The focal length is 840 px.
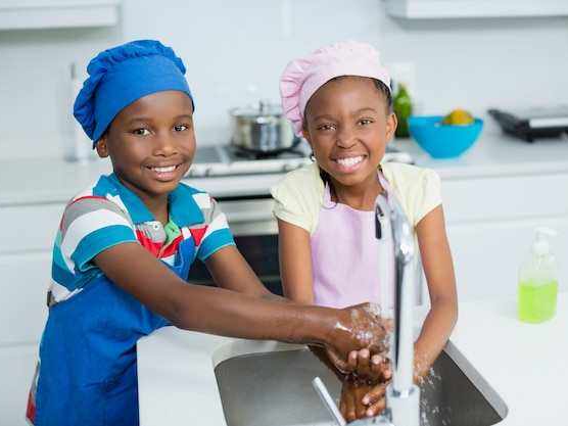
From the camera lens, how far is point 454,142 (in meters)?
2.64

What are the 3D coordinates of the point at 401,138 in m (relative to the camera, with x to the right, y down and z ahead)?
(0.43, -0.27, 3.06)

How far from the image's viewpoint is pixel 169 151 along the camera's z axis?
4.84 feet

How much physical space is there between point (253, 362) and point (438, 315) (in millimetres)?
316

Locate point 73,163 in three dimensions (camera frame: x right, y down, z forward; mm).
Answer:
(-696, -162, 2788)

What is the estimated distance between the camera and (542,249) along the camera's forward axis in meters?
1.36

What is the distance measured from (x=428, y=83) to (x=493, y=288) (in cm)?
85

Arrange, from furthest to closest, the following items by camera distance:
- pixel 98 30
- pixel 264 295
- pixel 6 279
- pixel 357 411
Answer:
pixel 98 30, pixel 6 279, pixel 264 295, pixel 357 411

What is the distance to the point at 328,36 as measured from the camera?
3.01 m

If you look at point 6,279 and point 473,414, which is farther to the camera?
point 6,279

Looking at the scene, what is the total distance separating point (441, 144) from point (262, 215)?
633 millimetres

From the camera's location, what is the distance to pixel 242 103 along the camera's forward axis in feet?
9.88

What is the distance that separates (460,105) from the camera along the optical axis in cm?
317

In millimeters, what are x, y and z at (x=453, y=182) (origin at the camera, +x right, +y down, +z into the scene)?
(519, -94, 2579)

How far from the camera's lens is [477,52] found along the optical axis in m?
3.13

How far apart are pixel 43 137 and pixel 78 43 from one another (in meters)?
0.35

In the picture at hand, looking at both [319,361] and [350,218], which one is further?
[350,218]

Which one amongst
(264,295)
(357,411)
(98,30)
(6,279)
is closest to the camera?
(357,411)

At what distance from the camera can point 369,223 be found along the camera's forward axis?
169 centimetres

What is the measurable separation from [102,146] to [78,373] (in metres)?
0.41

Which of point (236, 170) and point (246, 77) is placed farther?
point (246, 77)

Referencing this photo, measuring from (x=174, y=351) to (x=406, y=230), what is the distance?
588 mm

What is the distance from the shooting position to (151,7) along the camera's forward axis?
289 centimetres
